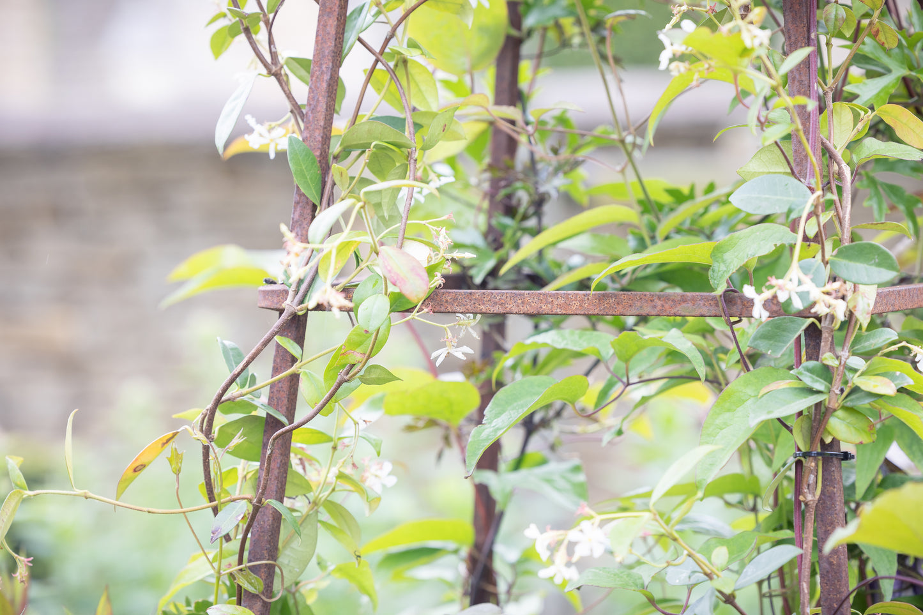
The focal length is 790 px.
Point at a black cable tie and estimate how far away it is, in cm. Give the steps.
Position in the image: (826, 455)
Edges: (792, 455), (854, 455)
Apparent span = 854 − 792 = 62 px
True span ≈ 4.3 cm
Depth = focal length × true span / apparent span = 790 × 4.3 / 62 = 54.8 cm
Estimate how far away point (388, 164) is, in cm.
64.2
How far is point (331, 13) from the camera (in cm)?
59.2
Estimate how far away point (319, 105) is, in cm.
59.7
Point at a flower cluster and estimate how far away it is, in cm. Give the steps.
Position in the image: (791, 291)
Edges: (743, 292), (846, 297)
Apparent span = √((846 − 743)² + (297 − 292)²) = 103 px
True span ≈ 6.4 cm
Depth = focal length × true span / apparent span = 790 × 6.4 / 103 = 49.1 cm
